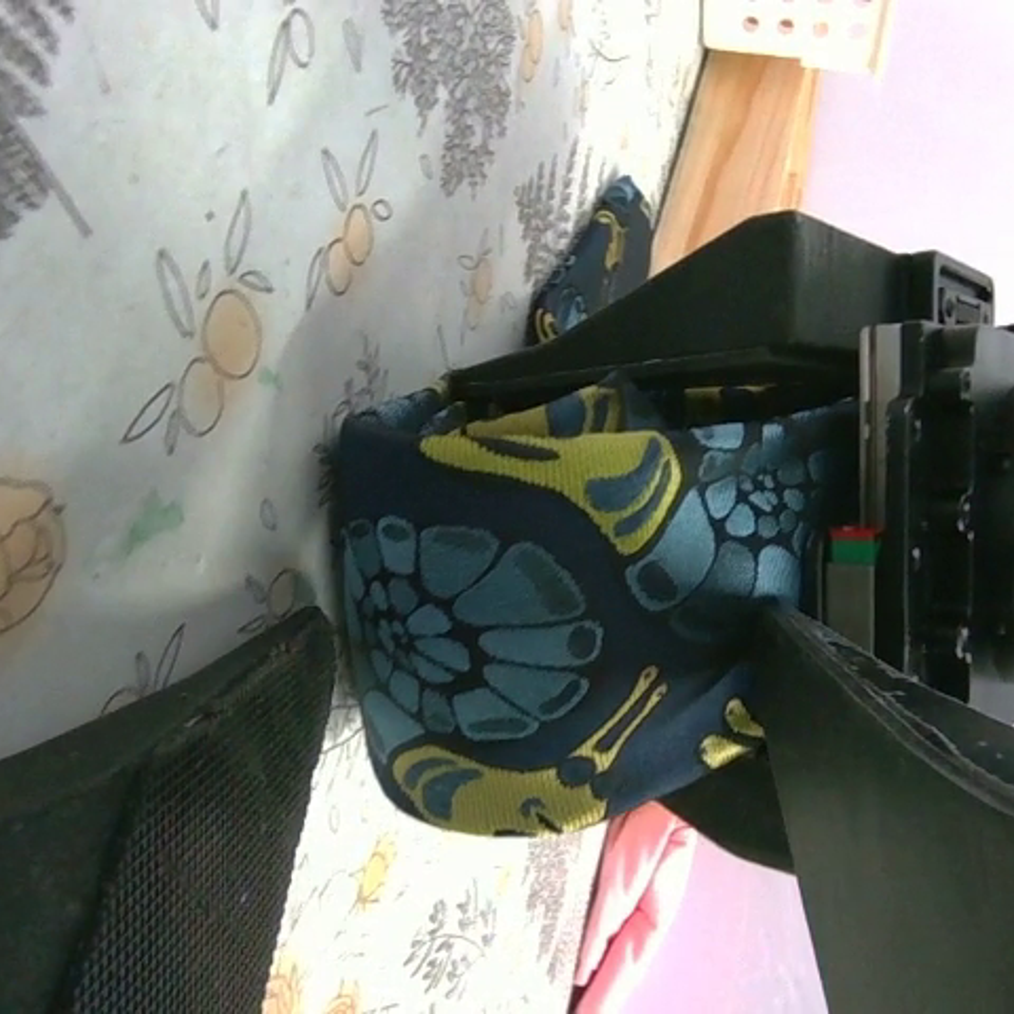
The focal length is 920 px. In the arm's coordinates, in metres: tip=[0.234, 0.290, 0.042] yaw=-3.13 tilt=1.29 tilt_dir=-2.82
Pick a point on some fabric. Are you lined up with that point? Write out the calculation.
Fabric: pixel (575, 533)
Going straight down, the gripper lands at: (544, 629)
Gap right in the image: about -0.011 m (measured parallel to the ground, though from here the point appears right of the landing spot)
Gap up in the image: about 0.026 m
Image right, in the arm's axes = (cos(yaw), sin(yaw)) = (cos(-3.13), sin(-3.13)) = (-1.000, -0.012)
Image up, in the arm's axes = (-sin(yaw), cos(yaw)) = (0.012, -1.000)
Move = gap right * image right + gap up * image up = -0.011 * (-1.000, -0.012) + 0.026 * (0.012, -1.000) = (0.011, -0.026) m
Target = tip + move = (0.234, 0.290) + (0.011, -0.026) = (0.245, 0.264) m
Distance to move = sqrt(0.011^2 + (-0.026)^2) = 0.028 m
Lined up (within 0.02 m)? 0.028 >= 0.02, so no
